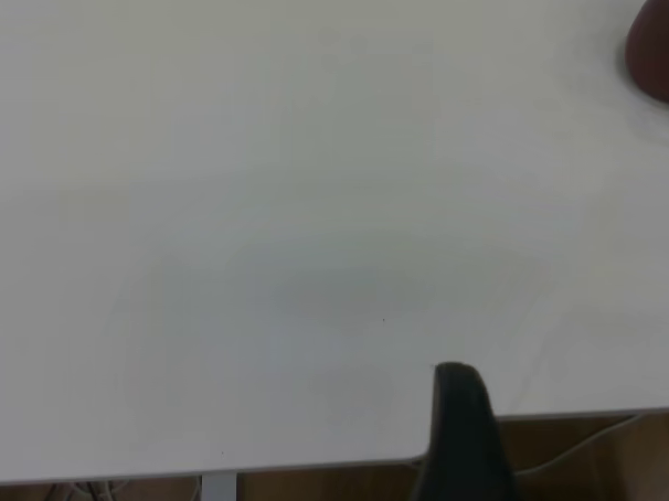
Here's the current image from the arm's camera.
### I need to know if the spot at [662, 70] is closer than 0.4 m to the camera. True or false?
false

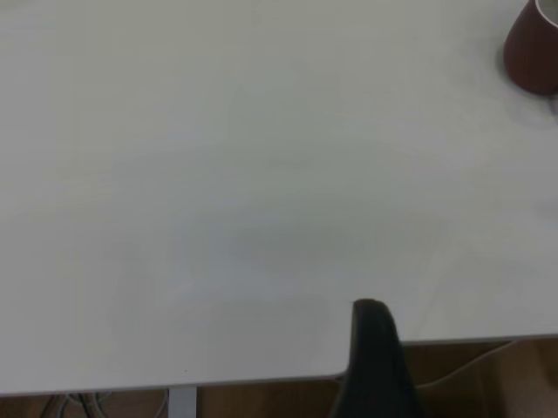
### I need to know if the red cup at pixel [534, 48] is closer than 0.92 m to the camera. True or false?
true

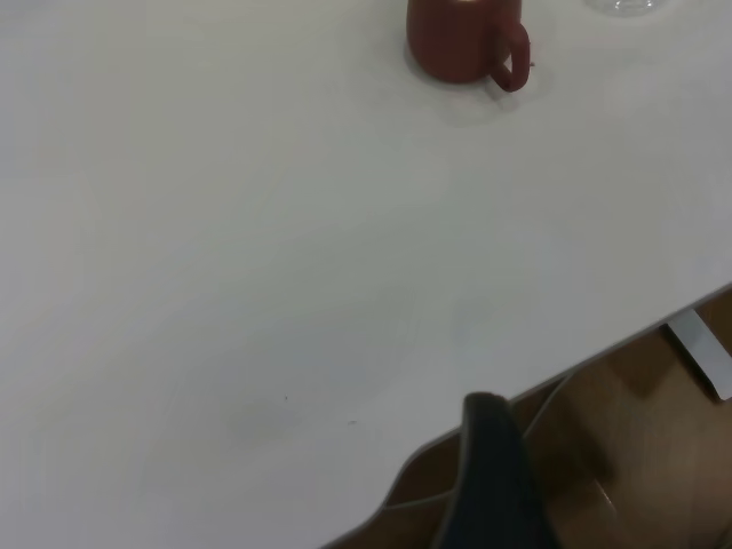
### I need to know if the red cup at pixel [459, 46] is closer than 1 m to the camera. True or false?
true

